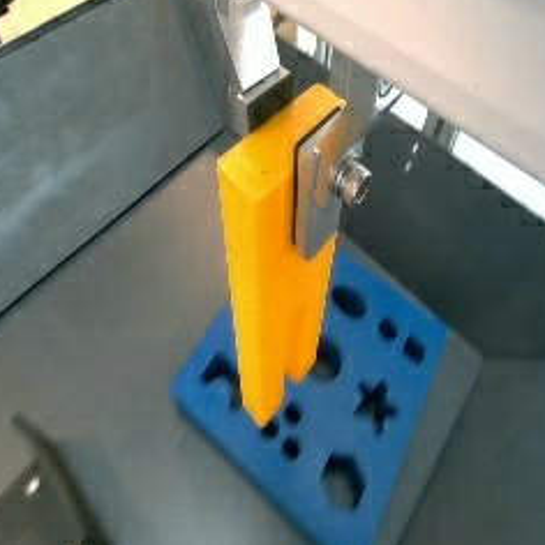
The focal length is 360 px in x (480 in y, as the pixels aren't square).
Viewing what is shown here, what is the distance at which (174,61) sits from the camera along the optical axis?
57.5 cm

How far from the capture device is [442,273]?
454mm

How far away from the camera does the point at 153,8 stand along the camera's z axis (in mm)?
555

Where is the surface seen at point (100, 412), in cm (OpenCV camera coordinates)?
(-20.2, 12.3, 41.8)

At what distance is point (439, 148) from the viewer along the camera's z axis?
1.338 ft

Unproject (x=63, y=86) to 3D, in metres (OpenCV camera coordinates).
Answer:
(-0.289, -0.193, 0.498)

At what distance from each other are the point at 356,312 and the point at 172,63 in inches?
16.11

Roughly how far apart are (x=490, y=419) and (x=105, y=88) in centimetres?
59.6

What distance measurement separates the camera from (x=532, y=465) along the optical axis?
0.33m

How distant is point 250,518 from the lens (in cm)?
37.2

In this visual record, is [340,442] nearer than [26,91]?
Yes

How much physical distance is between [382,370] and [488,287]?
0.497 ft

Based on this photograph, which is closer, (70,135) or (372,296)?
(372,296)

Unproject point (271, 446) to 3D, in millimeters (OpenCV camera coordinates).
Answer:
(-1, 130, 355)

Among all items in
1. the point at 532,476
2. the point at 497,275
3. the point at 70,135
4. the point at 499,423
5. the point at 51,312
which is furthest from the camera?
the point at 70,135

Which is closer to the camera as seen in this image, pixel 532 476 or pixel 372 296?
pixel 532 476

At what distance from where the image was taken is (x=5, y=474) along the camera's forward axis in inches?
15.24

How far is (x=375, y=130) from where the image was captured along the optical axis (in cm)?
45.1

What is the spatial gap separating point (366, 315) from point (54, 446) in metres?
0.37

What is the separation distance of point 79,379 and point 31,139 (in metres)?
0.25

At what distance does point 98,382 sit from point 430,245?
43.0cm

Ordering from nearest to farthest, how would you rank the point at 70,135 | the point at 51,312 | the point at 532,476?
the point at 532,476, the point at 51,312, the point at 70,135

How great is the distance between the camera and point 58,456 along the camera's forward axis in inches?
15.25
